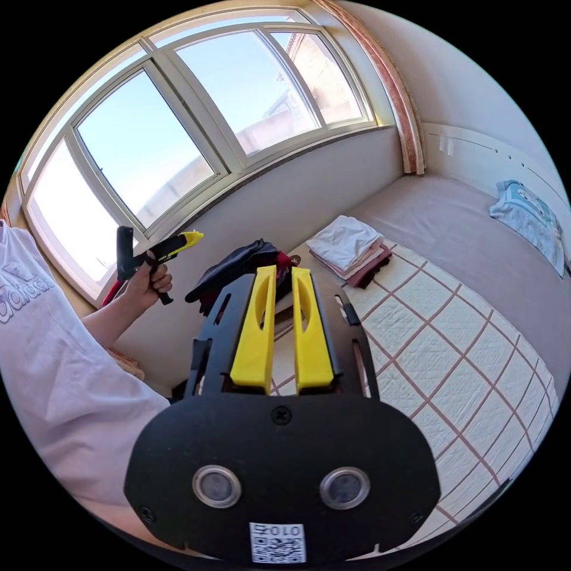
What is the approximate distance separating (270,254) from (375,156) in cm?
114.7

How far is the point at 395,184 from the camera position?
3.231ft

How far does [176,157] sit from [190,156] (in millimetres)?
80

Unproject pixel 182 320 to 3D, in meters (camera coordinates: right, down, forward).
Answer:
(-0.663, 0.183, 0.951)

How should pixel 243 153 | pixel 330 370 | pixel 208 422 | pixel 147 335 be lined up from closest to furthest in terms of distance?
pixel 208 422 < pixel 330 370 < pixel 243 153 < pixel 147 335

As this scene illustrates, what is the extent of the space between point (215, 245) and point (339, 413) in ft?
2.873

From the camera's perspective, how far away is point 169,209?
739 mm

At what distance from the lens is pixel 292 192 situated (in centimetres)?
80.4

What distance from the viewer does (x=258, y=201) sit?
76.1cm

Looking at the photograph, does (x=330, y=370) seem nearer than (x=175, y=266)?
Yes

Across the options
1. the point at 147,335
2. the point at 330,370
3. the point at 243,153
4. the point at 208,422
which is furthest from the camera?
the point at 147,335

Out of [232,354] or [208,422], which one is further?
[232,354]

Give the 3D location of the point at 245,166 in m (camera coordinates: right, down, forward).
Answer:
(-0.225, -0.695, 0.765)

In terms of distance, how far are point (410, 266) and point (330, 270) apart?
35.6 centimetres

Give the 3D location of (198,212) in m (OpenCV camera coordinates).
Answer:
(-0.406, -0.370, 0.664)

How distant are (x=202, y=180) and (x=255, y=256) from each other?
70.7 centimetres

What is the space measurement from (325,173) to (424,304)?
0.842 m

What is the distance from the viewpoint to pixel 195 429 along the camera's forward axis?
0.038 meters

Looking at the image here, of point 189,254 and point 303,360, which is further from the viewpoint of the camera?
point 189,254

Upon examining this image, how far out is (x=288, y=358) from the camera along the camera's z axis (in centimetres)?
57.9

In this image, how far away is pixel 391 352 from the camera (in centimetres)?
44.3

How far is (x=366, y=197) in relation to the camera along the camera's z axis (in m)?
1.007

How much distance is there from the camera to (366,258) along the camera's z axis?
24.15 inches
